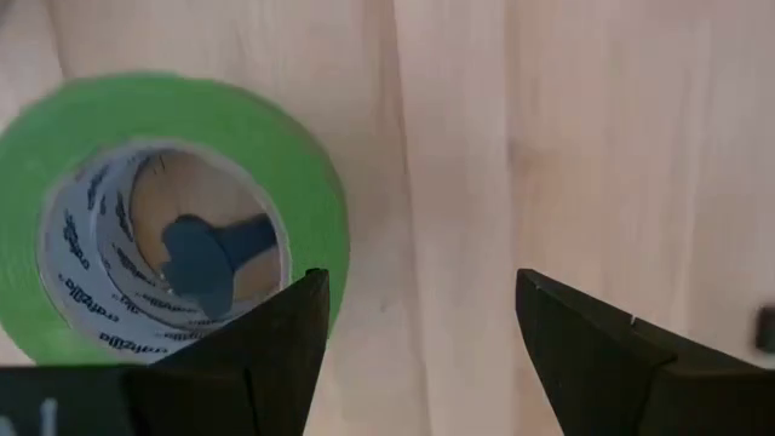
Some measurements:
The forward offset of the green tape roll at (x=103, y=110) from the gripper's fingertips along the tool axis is 0.03 m.
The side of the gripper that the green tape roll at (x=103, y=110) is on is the left.
